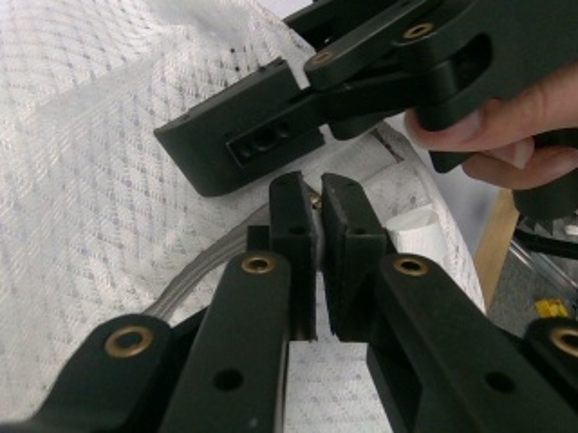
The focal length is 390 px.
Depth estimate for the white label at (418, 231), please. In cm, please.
Depth: 13.4 centimeters.

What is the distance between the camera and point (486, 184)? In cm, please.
Point (486, 184) sits about 23.8 centimeters away.

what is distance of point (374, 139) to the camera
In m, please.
It's about 0.149 meters away.

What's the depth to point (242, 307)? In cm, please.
About 6.4 centimeters.

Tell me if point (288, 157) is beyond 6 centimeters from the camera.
yes

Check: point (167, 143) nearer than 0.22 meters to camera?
yes

